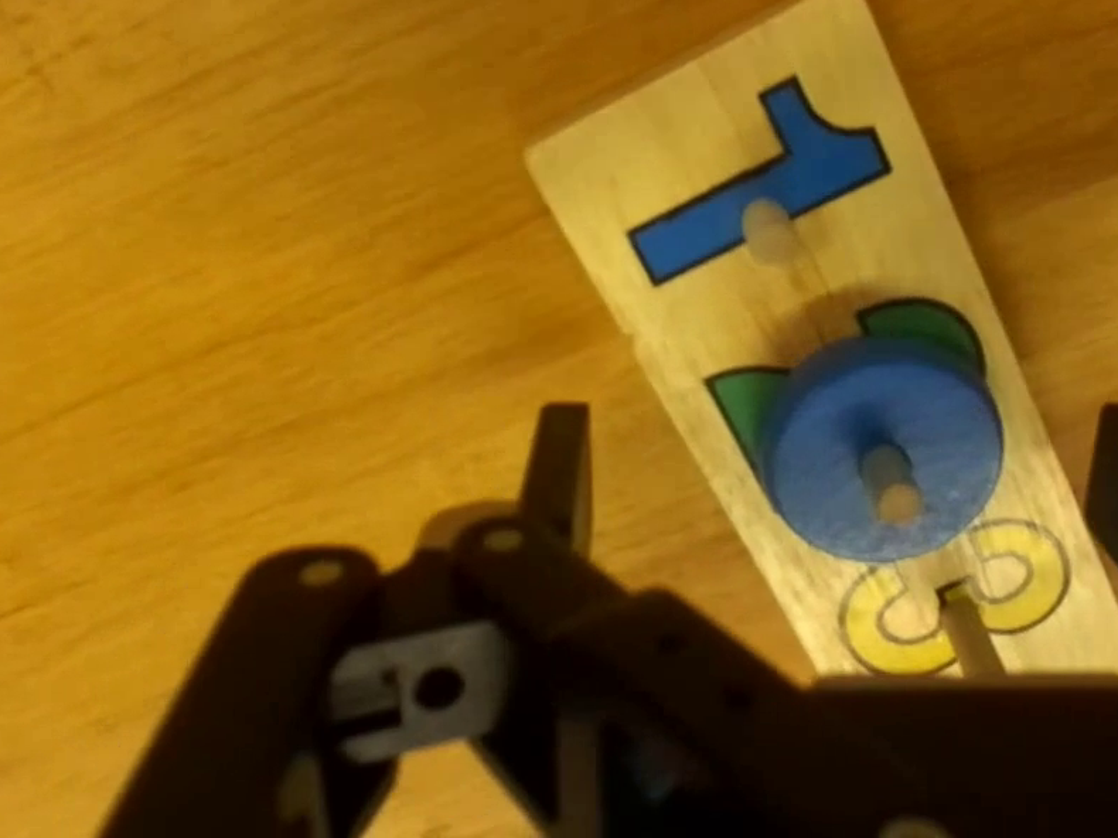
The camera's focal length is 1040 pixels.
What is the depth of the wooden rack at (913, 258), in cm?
17.5
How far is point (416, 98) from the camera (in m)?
0.160
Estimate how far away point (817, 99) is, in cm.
15.7
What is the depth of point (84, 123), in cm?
16.0
